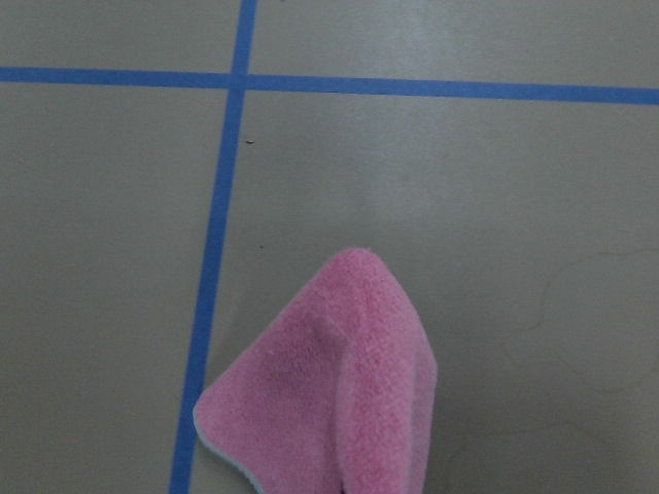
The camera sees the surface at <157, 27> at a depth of 29 cm.
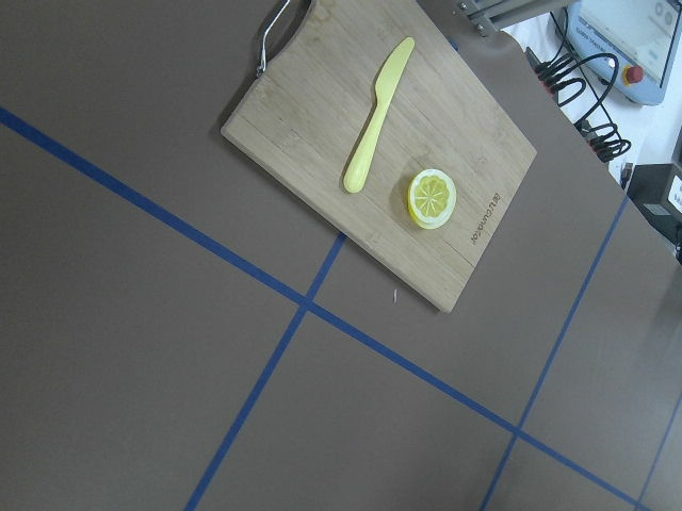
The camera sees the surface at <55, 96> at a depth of 38 cm.
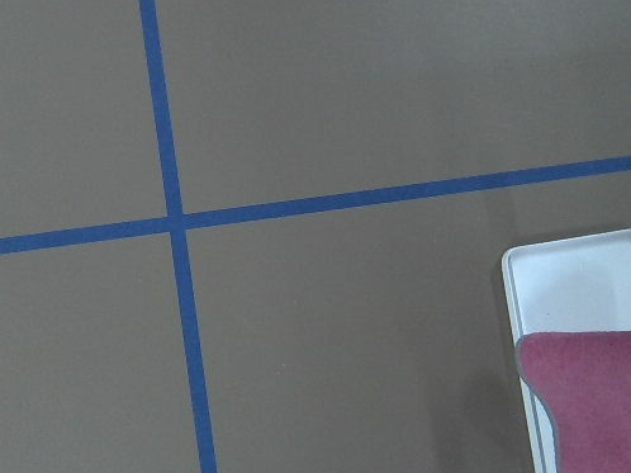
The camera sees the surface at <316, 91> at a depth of 40 cm.
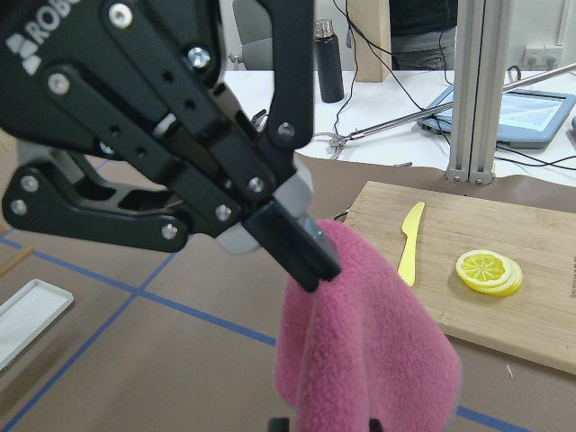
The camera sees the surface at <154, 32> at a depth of 11 cm.
